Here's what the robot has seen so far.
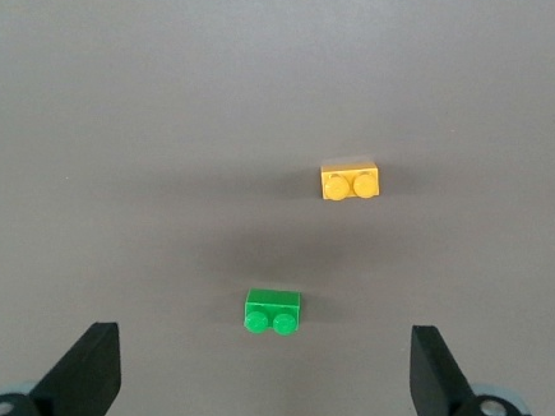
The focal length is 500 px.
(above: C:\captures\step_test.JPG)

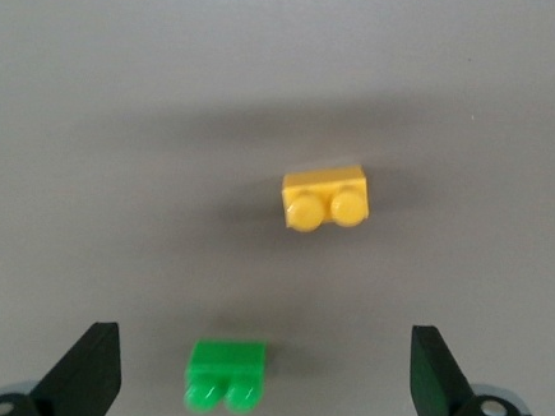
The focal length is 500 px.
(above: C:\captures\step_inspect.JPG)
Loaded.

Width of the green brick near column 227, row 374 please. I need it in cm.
about 6.6 centimetres
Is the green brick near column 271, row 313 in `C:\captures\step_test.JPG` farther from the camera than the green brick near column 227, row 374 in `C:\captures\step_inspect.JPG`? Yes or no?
yes
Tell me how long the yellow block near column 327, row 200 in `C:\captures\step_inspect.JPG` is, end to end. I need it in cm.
about 6.2 centimetres
